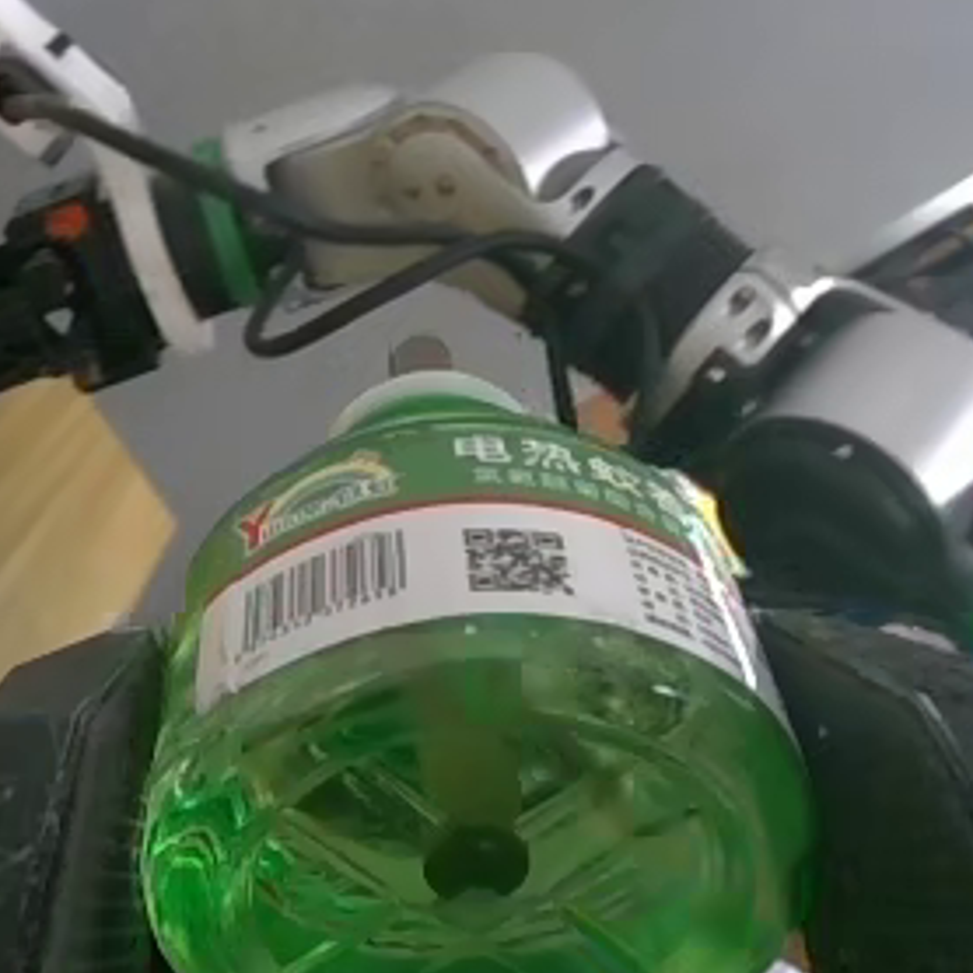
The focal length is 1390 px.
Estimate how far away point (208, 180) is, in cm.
38.9
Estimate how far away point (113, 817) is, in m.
0.081
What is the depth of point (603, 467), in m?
0.094
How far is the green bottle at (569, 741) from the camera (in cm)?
8.5
